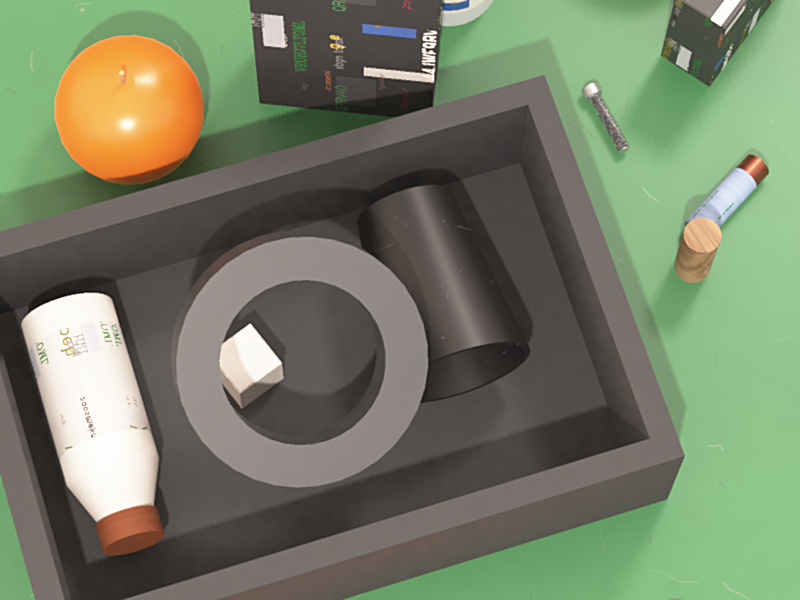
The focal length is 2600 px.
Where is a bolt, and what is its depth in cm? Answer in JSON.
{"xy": [604, 115], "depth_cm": 131.9}
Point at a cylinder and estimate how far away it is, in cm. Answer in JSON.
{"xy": [697, 250], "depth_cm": 125.7}
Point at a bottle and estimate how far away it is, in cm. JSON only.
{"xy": [97, 417], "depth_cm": 121.9}
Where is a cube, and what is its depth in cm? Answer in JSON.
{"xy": [248, 366], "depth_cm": 125.0}
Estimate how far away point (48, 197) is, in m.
1.308
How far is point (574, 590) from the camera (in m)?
1.243
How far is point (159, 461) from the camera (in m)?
1.259
